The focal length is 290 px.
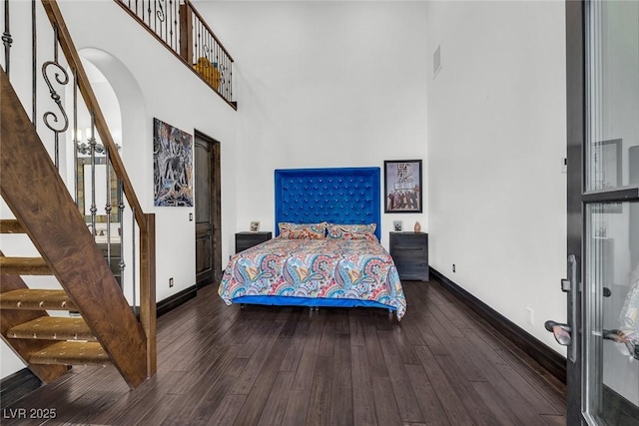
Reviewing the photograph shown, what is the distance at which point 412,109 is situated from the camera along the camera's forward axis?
5105mm

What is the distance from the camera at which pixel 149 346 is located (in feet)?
6.50

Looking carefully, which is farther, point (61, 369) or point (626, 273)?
point (61, 369)

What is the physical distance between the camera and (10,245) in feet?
6.04

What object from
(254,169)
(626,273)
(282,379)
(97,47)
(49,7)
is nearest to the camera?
(626,273)

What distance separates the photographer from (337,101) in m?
5.24

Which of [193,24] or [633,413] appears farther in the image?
[193,24]

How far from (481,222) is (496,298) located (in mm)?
757

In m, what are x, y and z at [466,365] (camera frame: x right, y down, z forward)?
(1.07, 1.11, 2.11)

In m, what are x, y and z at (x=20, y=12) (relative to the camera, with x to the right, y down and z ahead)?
(-1.92, -1.29, 1.87)

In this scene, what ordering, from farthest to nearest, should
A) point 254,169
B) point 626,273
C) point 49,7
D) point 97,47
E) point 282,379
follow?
1. point 254,169
2. point 97,47
3. point 282,379
4. point 49,7
5. point 626,273

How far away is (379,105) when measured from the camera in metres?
5.17

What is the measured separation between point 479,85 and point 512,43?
61 centimetres

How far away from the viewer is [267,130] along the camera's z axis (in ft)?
17.5

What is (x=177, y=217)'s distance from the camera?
354 centimetres

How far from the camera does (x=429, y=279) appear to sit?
471 centimetres

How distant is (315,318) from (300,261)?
615 millimetres

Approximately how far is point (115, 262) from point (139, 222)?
2.06 m

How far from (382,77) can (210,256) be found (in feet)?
14.0

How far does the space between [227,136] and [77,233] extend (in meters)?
3.86

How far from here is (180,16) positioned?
381cm

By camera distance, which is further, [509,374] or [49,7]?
[509,374]

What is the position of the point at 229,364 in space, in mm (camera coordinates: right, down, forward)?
(-668, 1123, 2154)
